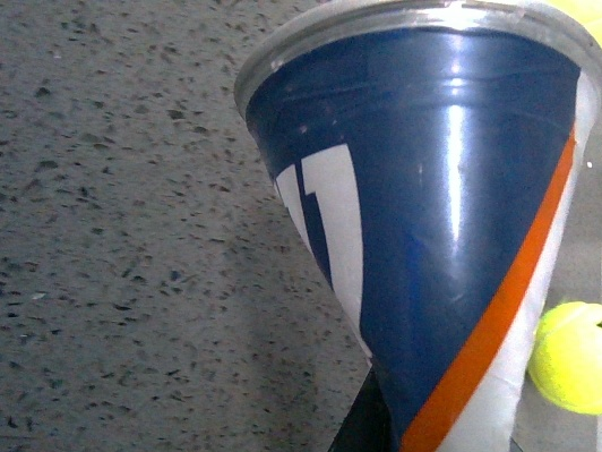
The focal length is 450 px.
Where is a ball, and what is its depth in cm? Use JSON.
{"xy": [586, 367], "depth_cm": 25.4}
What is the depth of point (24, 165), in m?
0.096
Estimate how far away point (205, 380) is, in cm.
12.6
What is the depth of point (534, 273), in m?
0.062
